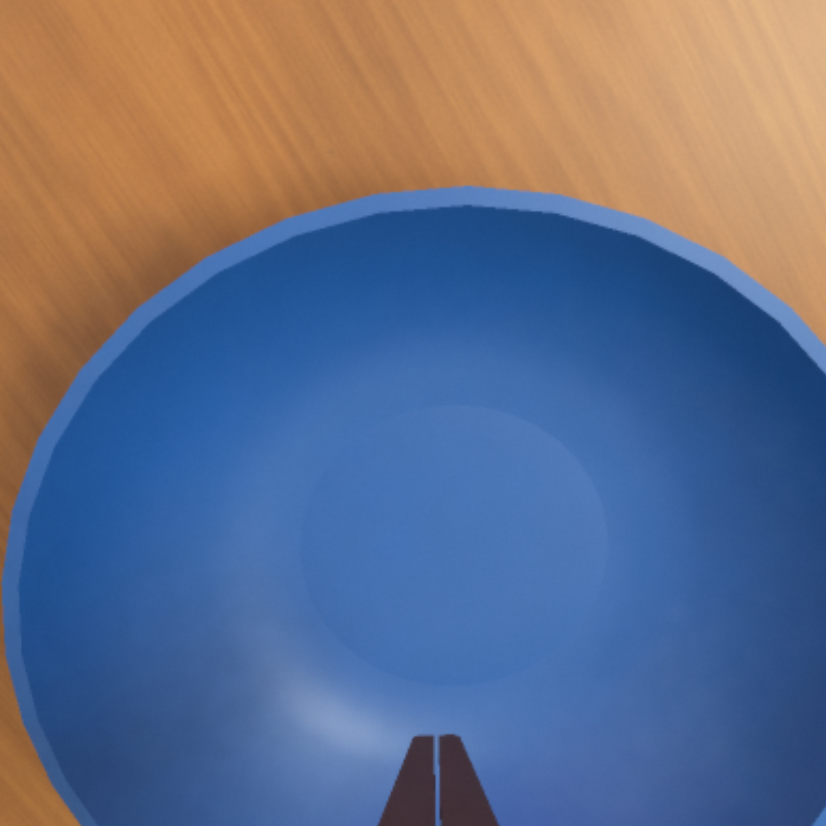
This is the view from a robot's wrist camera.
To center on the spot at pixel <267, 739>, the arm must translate left.
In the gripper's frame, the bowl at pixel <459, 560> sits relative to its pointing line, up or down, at 0.7 centimeters up.
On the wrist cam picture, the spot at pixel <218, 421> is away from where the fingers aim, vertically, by 4.4 centimeters up.
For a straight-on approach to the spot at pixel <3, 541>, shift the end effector 10.0 centimeters left and 1.1 centimeters up.
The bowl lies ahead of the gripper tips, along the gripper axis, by 6.3 centimeters.
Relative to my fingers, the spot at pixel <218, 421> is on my left.
